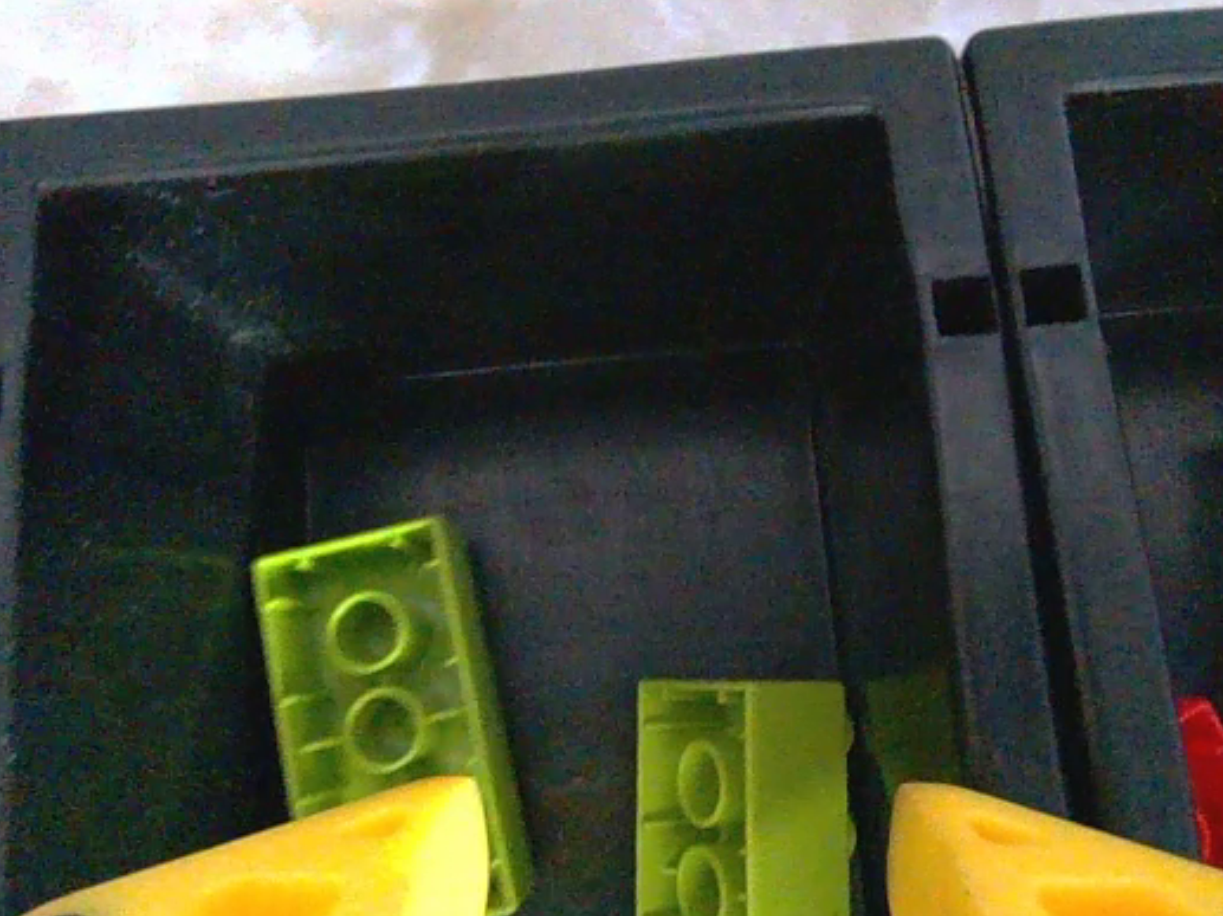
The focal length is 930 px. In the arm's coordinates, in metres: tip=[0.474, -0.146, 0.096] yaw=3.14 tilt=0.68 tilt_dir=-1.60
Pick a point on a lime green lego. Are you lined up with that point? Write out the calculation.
Lime green lego: pixel (377, 663)
Where the gripper would land if lowered straight down: (680, 783)
Error right in the image ≈ -0.049 m
Error up in the image ≈ 0.019 m
Image right, in the arm's axes = (cos(yaw), sin(yaw)) = (cos(3.14), sin(3.14)) = (-1.000, 0.002)
Image up, in the arm's axes = (-sin(yaw), cos(yaw)) = (-0.002, -1.000)
Move = error right · image right + error up · image up = -0.049 · (-1.000, 0.002) + 0.019 · (-0.002, -1.000) = (0.049, -0.019) m
Goal = tip + move = (0.474, -0.146) + (0.049, -0.019) = (0.523, -0.165) m
Distance to move = √(0.049² + (-0.019)²) = 0.053 m
Lined up (within 0.02 m)? 0.053 ≥ 0.02, so no
